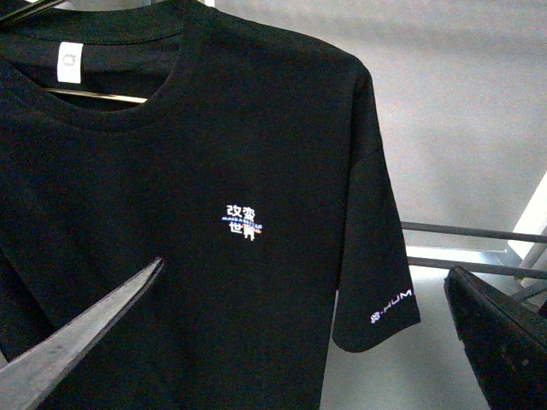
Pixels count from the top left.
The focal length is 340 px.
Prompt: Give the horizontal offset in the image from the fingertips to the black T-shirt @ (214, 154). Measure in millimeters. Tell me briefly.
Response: 61 millimeters to the left or so.

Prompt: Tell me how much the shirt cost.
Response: I can't tell the shirt's price from the photo.

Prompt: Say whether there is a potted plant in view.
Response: No, there is no potted plant in view.

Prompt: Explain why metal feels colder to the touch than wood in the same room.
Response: Metal conducts heat away from your skin faster than wood does.

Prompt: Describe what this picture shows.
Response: A black short-sleeved T-shirt with small white printing on the chest and one sleeve hangs on a thin metal hanger, with dark gripper fingers at the lower edges and metal rails against a pale background.

